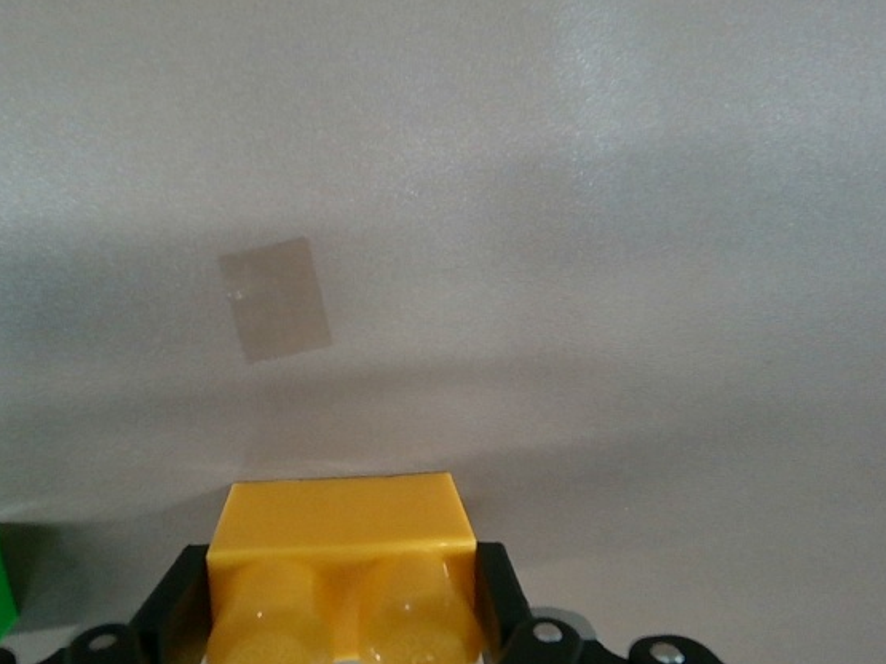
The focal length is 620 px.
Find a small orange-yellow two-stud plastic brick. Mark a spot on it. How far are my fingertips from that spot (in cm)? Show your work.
Where the fingertips would meet: pixel (346, 569), depth ≈ 16.4 cm
Small orange-yellow two-stud plastic brick: pixel (339, 569), depth ≈ 14.2 cm
Forward = object depth − fingertip depth = 14.2 − 16.4 = -2.2 cm
Right of the fingertips ≈ 0.0 cm
Down from the fingertips ≈ -0.8 cm
Total distance = √(forward² + right² + down²) = √((-2.2)² + 0.0² + (-0.8)²) = 2.3 cm
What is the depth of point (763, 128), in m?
0.17
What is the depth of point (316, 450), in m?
0.18
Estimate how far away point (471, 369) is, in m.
0.18
